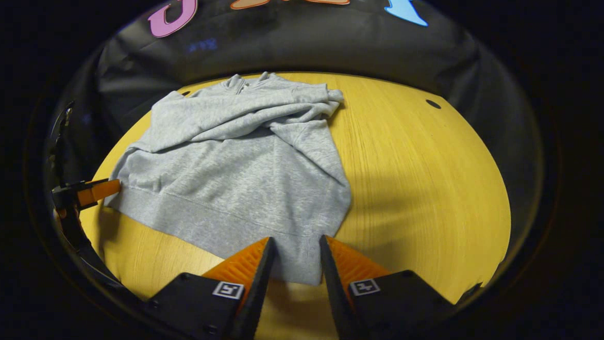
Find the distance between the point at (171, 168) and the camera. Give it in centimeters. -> About 19.2 cm from the camera.
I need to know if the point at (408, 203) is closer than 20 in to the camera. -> Yes.
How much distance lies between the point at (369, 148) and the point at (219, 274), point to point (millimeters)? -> roughly 239 mm
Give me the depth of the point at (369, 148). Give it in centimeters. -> Estimated at 22.7 cm.
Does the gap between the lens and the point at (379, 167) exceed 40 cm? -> No.
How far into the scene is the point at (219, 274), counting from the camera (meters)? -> 0.071 m from the camera.
